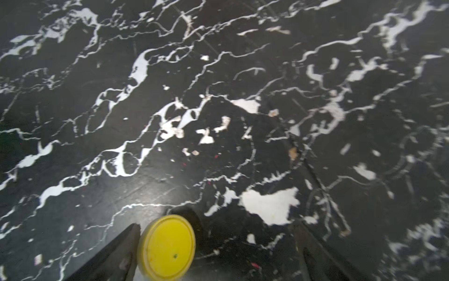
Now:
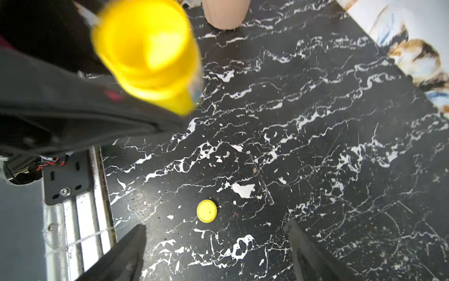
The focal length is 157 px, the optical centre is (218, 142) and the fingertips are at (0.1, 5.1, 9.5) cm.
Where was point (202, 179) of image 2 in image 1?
[170, 189]
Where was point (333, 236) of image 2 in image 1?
out of view
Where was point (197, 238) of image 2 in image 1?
out of view
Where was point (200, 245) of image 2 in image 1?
out of view
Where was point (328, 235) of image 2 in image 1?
out of view
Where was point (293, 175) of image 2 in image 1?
[390, 156]
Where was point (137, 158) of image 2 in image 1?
[20, 156]
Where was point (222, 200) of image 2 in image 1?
[219, 235]
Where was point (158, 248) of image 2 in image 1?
out of view
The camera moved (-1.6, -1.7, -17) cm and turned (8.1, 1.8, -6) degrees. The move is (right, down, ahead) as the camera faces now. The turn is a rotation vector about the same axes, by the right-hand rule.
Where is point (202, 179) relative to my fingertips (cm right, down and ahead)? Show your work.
Same point in image 1: (170, 189)
Lens distortion: small
With the camera's turn undone = (170, 189) rotated by (-8.1, -1.8, 6) degrees = (156, 209)
Disparity in x = 156 - 202 = -46 px
Pixels from centre = 156 - 218 = -62 px
Depth = (focal length * move right - pixels from centre * move ahead) / disparity = (157 * (-1.6) - (-62) * (-17)) / (-46) = (-251.2 - 1054) / (-46) = -1305.2 / (-46) = 28.4 cm
Right of the camera ≈ -2.7 cm
Down from the camera ≈ 6.3 cm
From the fingertips = (right, down, depth) - fingertips = (-2.7, 6.3, 28.4) - (0.1, 5.1, 9.5) = (-2.8, 1.2, 18.9) cm
Would the fingertips close on that exact spot? no
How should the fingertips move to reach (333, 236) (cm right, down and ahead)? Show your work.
Same point in image 1: out of view, so can't triangulate
Depth ≈ 25.8 cm
Right of the camera ≈ 19.0 cm
Down from the camera ≈ 14.5 cm
From the fingertips = (right, down, depth) - fingertips = (19.0, 14.5, 25.8) - (0.1, 5.1, 9.5) = (18.9, 9.4, 16.3) cm
Would the fingertips close on that exact spot? no
